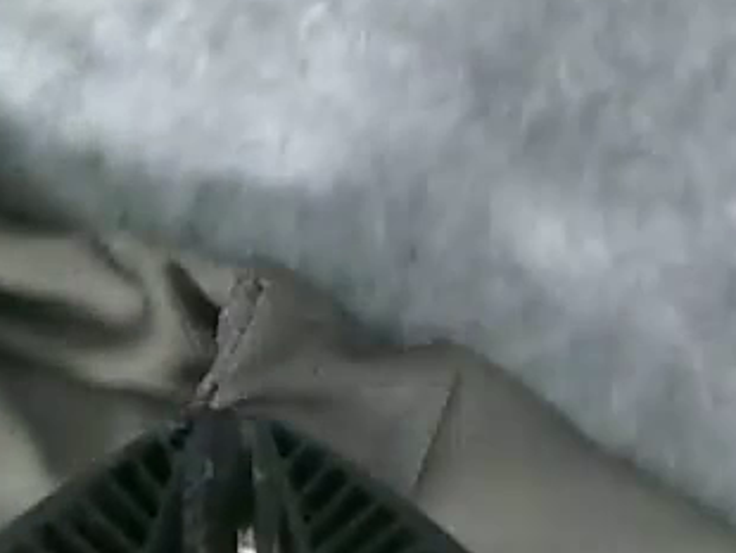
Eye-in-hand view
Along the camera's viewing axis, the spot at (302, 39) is 0.144 meters out.
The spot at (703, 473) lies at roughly 0.176 meters from the camera.
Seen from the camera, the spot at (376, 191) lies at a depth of 0.154 meters.
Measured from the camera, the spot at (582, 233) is 0.159 meters away.
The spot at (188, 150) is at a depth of 0.151 meters.
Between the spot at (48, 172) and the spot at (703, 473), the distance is 0.111 meters.
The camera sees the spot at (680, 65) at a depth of 0.147 meters.
